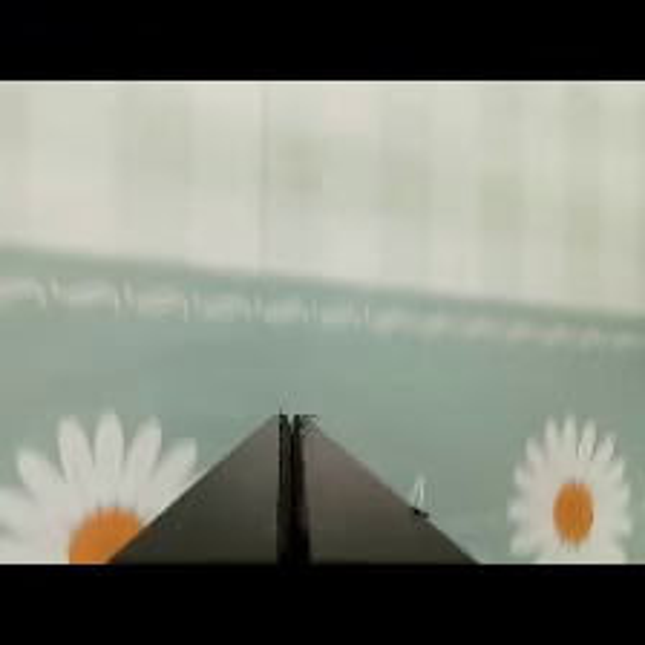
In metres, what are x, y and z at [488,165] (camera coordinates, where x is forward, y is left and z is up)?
(0.453, -0.123, 0.111)

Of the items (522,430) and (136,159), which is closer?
(136,159)

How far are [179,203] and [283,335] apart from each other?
0.292 feet

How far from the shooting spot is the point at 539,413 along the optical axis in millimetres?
464

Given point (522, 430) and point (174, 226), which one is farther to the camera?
point (522, 430)

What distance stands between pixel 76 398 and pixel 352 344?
6.14 inches

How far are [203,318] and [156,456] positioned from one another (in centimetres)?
7.3

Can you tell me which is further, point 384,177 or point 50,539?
point 384,177

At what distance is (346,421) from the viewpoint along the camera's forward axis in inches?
15.50

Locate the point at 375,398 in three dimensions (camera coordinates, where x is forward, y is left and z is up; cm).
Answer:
(40.4, -4.4, -3.8)

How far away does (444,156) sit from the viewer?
1.430 ft

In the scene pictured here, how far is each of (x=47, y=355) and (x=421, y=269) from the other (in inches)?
8.79

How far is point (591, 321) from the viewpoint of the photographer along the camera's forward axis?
0.493 metres

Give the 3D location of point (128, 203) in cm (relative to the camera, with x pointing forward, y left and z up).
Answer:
(33.9, 8.5, 6.4)

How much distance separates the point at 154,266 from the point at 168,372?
2.11 inches

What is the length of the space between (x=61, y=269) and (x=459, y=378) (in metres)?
0.245

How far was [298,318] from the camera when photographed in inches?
15.04

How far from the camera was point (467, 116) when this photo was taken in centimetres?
44.6

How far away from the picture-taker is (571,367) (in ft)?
1.578

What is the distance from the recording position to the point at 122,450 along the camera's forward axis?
33.3 centimetres

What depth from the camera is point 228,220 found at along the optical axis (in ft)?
1.196
